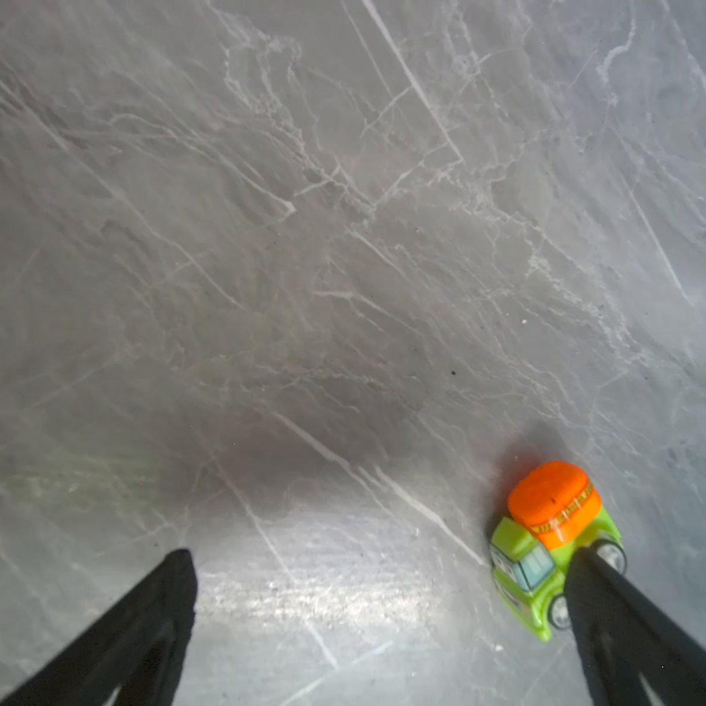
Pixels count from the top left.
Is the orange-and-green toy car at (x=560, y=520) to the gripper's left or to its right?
Right.
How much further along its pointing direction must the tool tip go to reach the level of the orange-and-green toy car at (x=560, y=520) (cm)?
About 3.6 cm.
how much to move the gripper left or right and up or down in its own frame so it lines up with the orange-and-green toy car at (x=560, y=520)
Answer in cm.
Right by 6.3 cm and down by 2.6 cm.
